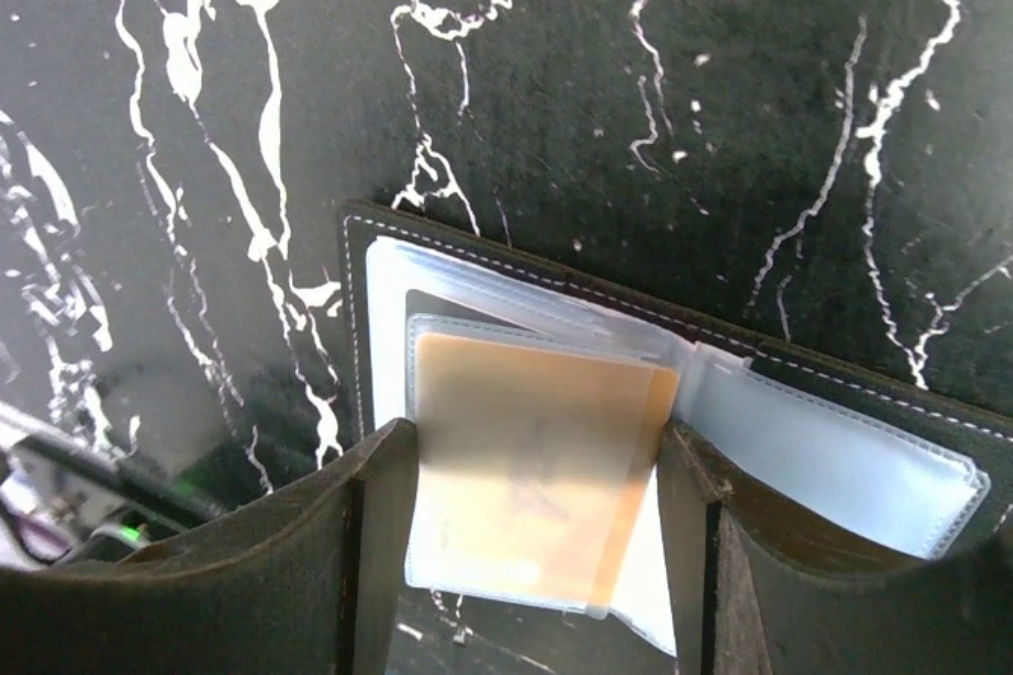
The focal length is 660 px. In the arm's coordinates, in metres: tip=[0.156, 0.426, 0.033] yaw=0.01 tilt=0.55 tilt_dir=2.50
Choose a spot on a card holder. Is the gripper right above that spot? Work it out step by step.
Card holder: at (912, 466)
Going straight down, the gripper lands at: (537, 433)
Offset right in the picture ≈ 0.076 m
Offset up in the picture ≈ 0.008 m (as if seen from straight overhead; perspective puts the point's pixel below the landing spot)
Picture right, in the arm's axes = (cos(yaw), sin(yaw)) = (cos(0.01), sin(0.01)) = (1.000, 0.010)
Picture up, in the arm's axes = (-sin(yaw), cos(yaw)) = (-0.010, 1.000)
Move = offset right × picture right + offset up × picture up = 0.076 × (1.000, 0.010) + 0.008 × (-0.010, 1.000) = (0.076, 0.009) m
Target = tip + move = (0.156, 0.426) + (0.076, 0.009) = (0.232, 0.435) m
Distance to move = √(0.076² + 0.009²) = 0.077 m
Lined up (within 0.02 m)? 0.077 ≥ 0.02, so no
